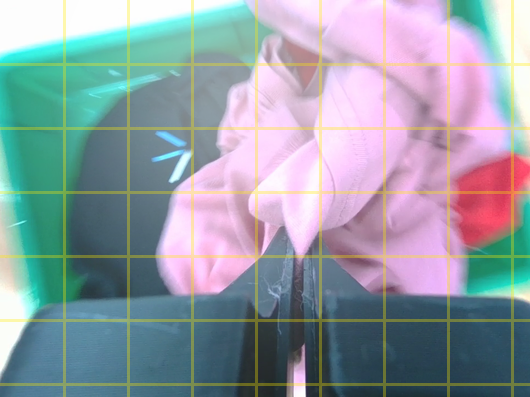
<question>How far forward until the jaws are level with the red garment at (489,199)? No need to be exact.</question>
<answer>69 mm</answer>
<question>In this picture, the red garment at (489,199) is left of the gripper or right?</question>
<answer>right</answer>
